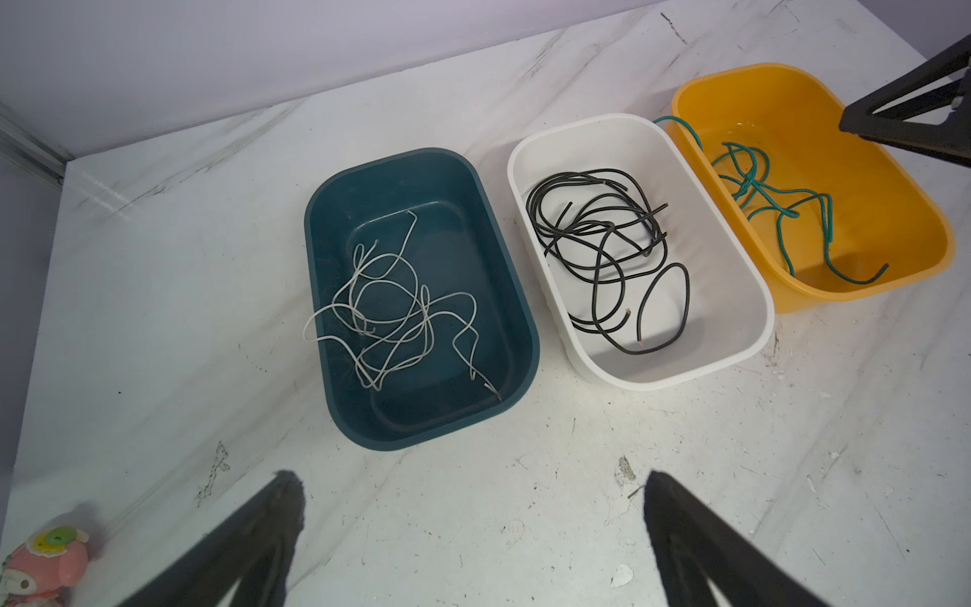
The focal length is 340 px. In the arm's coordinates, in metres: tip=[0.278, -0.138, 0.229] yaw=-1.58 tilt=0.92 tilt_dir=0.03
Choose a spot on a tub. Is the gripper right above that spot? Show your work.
Tub: pixel (532, 336)
Where the gripper would land: (487, 483)
Gap right in the picture ≈ 0.037 m
Gap up in the picture ≈ 0.094 m
Picture right, in the arm's axes = (cos(yaw), sin(yaw)) = (cos(-1.58), sin(-1.58)) = (-0.009, -1.000)
Picture up, in the arm's axes = (-sin(yaw), cos(yaw)) = (1.000, -0.009)
Move = gap right * picture right + gap up * picture up = 0.037 * (-0.009, -1.000) + 0.094 * (1.000, -0.009) = (0.094, -0.038) m
New position = tip + move = (0.278, -0.138) + (0.094, -0.038) = (0.372, -0.176) m
Distance to move = sqrt(0.094^2 + (-0.038)^2) = 0.101 m
Lined up (within 0.02 m)? 0.101 >= 0.02, so no
